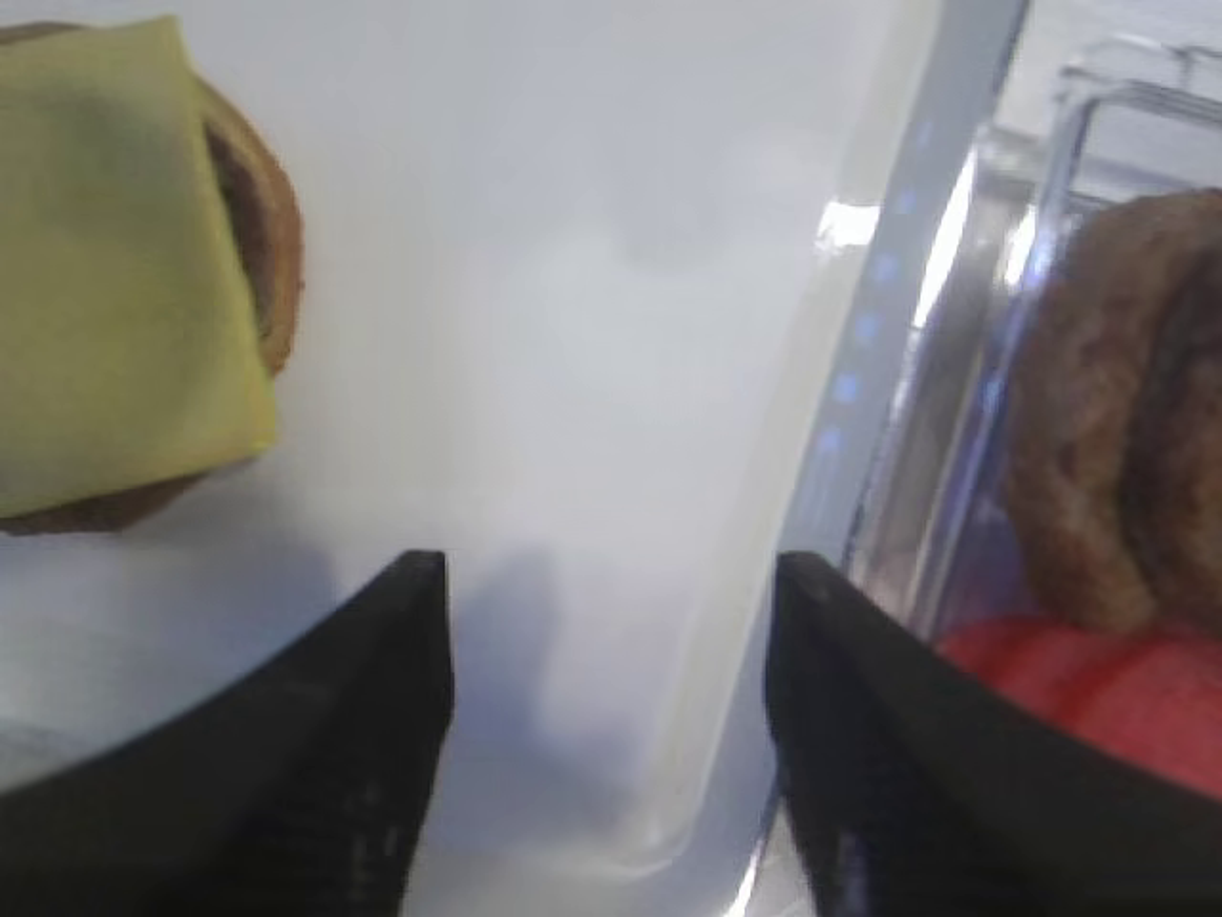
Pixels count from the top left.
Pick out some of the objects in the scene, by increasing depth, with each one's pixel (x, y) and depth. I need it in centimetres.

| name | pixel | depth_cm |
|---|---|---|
| yellow cheese slice | [128, 335] | 17.0 |
| brown burger patty | [1112, 482] | 17.2 |
| brown burger patty | [258, 197] | 18.2 |
| red tomato | [1152, 702] | 19.8 |
| white plastic tray | [560, 335] | 21.5 |
| clear plastic container | [934, 545] | 22.2 |

